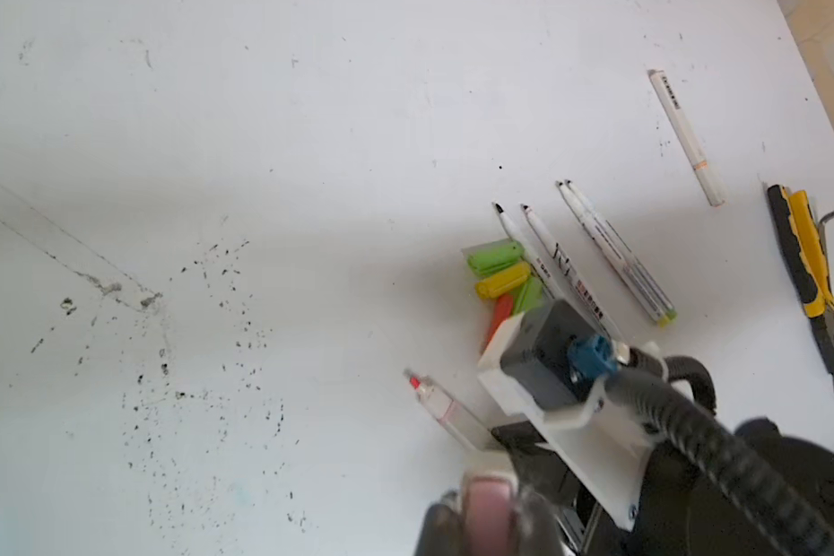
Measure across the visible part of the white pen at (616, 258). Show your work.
Real size ≈ 13.2 cm
Endpoints: (559, 181), (665, 323)
Apparent size = √((665 − 559)² + (323 − 181)²) = 177 px
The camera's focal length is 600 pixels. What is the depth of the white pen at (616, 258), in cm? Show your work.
Distance from the camera = focal length × real size ÷ apparent size = 600 × 13.2 ÷ 177 = 44.7 cm
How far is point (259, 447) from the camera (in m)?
0.29
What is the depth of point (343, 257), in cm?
35.2
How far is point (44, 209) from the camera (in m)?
0.28
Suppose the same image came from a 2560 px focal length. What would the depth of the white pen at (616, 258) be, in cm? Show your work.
Distance from the camera = focal length × real size ÷ apparent size = 2560 × 13.2 ÷ 177 = 190.9 cm
